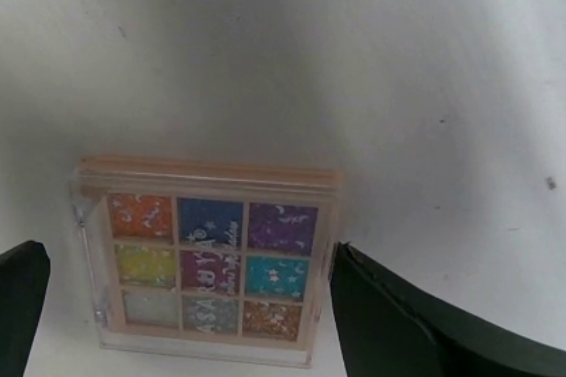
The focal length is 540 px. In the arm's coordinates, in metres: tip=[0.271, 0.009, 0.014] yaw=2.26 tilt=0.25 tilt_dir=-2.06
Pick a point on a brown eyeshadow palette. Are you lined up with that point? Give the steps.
Brown eyeshadow palette: pixel (210, 255)
Where the gripper would land: (188, 240)
Offset right in the picture ~ 0.006 m
Offset up in the picture ~ -0.005 m
Picture right, in the arm's axes = (cos(yaw), sin(yaw)) = (cos(2.26), sin(2.26)) = (-0.636, 0.772)
Picture up, in the arm's axes = (-sin(yaw), cos(yaw)) = (-0.772, -0.636)
Move = offset right * picture right + offset up * picture up = 0.006 * (-0.636, 0.772) + (-0.005) * (-0.772, -0.636) = (0.000, 0.008) m
New position = tip + move = (0.271, 0.009) + (0.000, 0.008) = (0.271, 0.017) m
Distance to move = sqrt(0.000**2 + 0.008**2) = 0.008 m
Lined up (within 0.02 m)? 0.008 < 0.02, so yes
